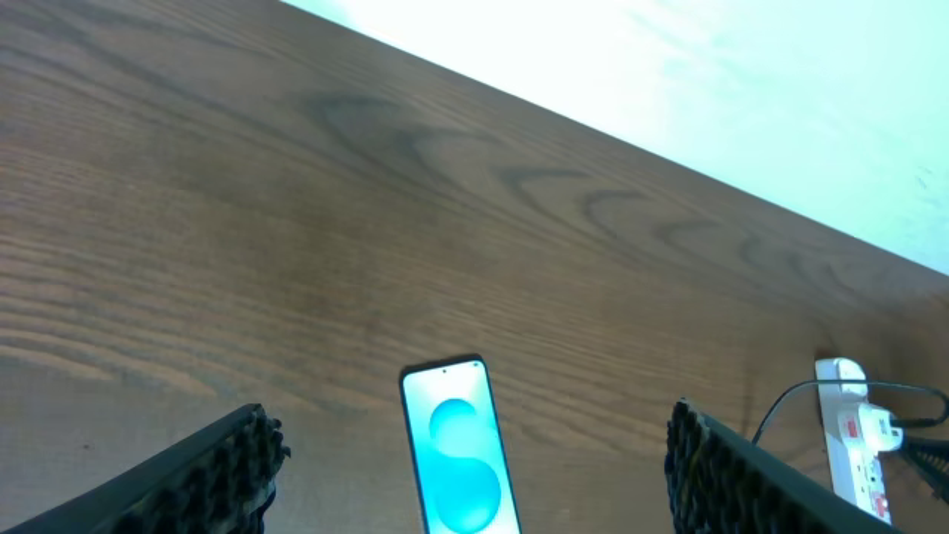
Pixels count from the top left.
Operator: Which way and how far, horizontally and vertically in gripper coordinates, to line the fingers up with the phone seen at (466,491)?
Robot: left 0.009 m, down 0.249 m
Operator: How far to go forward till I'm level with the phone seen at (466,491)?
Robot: 0.188 m
